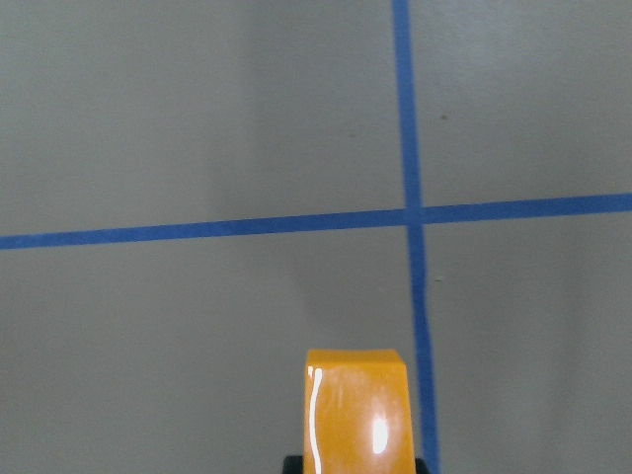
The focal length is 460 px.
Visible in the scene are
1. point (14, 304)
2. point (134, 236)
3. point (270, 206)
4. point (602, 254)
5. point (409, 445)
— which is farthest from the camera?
point (14, 304)

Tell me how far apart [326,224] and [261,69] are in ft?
0.358

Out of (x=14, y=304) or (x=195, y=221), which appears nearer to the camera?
(x=195, y=221)

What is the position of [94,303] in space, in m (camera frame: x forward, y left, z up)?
(0.319, 0.156, -0.048)

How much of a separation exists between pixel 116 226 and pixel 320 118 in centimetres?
15.9

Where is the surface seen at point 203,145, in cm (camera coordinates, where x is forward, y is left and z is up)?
(30.2, 7.5, 6.0)

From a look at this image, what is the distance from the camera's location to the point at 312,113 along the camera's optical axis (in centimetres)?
28.6

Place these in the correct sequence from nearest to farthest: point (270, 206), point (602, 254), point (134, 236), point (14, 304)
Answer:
1. point (602, 254)
2. point (270, 206)
3. point (134, 236)
4. point (14, 304)

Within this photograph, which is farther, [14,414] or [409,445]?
[14,414]

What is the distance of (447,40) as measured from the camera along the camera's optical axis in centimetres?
26.8

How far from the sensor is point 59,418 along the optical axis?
324 millimetres

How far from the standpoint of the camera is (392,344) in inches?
10.72

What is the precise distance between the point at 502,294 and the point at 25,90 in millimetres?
358

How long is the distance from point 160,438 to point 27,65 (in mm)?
285

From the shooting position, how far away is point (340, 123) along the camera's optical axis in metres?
0.282

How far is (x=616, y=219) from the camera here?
24.7cm

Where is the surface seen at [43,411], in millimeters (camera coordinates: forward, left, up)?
(327, 196, -126)

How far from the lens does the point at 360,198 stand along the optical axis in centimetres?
27.8

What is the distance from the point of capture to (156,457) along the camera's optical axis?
1.005 feet

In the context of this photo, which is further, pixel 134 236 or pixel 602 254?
pixel 134 236

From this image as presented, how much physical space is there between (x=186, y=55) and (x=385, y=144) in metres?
0.148

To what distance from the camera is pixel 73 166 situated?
0.325 meters

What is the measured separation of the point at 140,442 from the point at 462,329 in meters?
0.226
